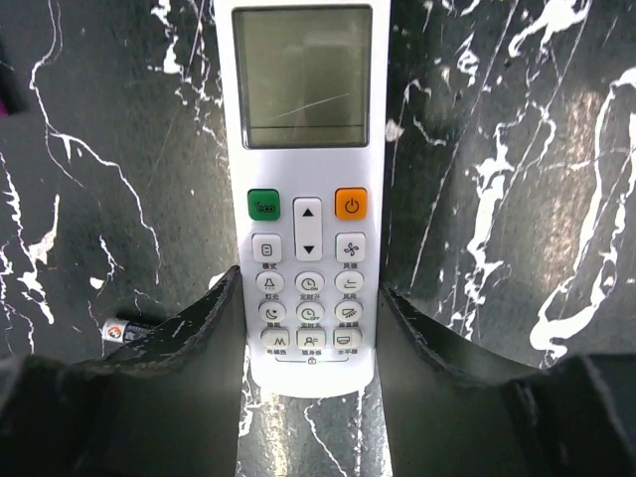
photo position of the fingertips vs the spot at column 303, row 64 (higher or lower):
Lower.
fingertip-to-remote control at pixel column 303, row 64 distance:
8 centimeters.
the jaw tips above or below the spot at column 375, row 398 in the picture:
Above.
